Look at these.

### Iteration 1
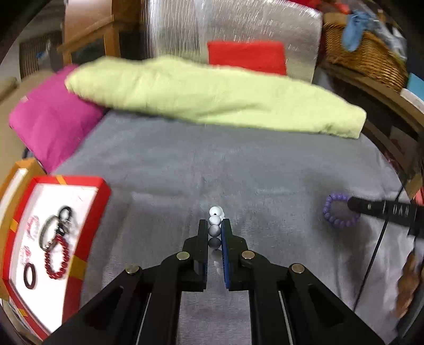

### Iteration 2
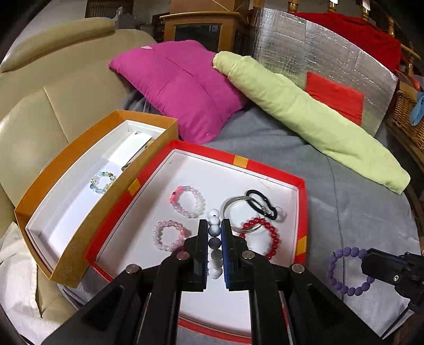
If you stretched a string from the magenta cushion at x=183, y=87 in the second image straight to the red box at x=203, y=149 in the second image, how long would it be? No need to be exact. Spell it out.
Seventeen centimetres.
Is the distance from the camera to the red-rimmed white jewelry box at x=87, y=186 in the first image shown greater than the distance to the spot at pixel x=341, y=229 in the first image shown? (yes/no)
Yes.
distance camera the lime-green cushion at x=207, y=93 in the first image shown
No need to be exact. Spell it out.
Thirty-one centimetres.
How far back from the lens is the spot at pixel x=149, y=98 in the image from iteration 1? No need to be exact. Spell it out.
Thirty centimetres.
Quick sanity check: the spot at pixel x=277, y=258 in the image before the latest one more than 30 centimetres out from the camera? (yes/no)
No.
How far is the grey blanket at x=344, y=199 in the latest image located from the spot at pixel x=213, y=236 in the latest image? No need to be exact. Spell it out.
Thirty-five centimetres.
